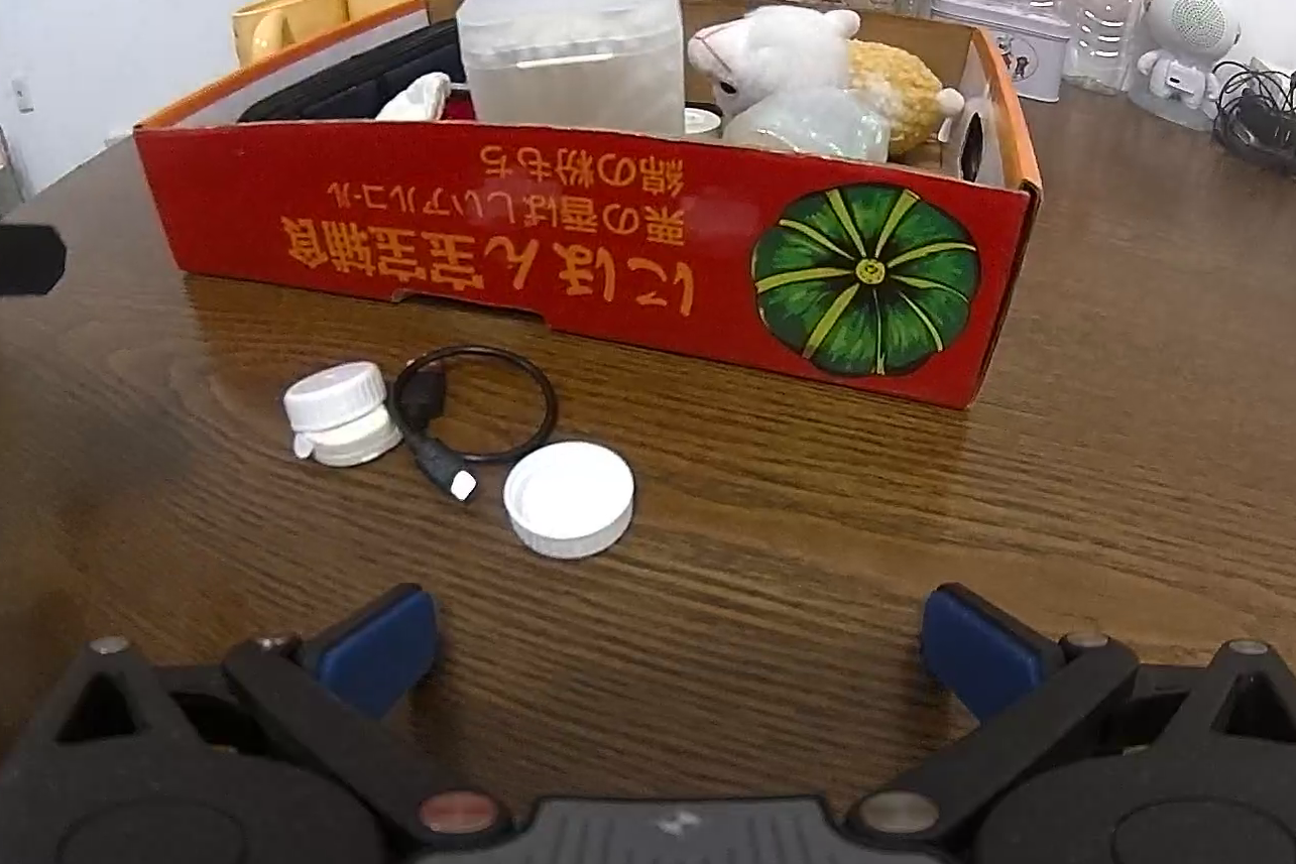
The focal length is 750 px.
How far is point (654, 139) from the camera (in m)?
0.177
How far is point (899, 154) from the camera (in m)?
0.347
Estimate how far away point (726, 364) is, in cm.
22.1
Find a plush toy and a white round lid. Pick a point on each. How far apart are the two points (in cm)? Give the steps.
Plush toy: pixel (779, 48), depth ≈ 24.6 cm
White round lid: pixel (571, 495), depth ≈ 17.0 cm
Difference across the image ≈ 16.2 cm
Depth difference = 24.6 - 17.0 = 7.6 cm
Straight-line distance = √(difference across the image² + depth difference²) = √(16.2² + 7.6²) = 17.9 cm
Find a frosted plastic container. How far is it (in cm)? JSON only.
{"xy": [588, 48], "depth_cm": 19.0}
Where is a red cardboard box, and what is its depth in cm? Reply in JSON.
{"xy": [840, 272], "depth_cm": 18.7}
